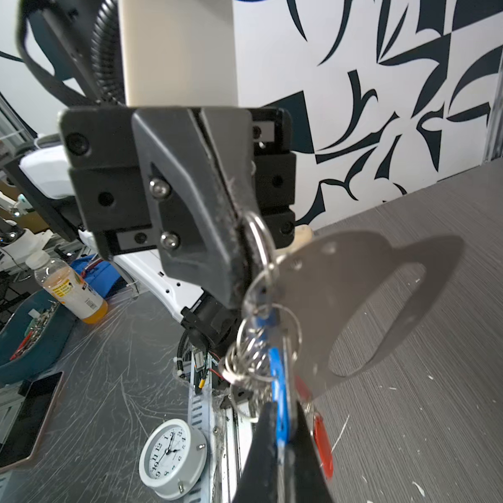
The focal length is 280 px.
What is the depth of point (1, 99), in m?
0.510
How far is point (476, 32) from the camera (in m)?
0.599
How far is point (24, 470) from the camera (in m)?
0.488
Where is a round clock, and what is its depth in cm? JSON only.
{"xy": [174, 453], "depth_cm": 39.9}
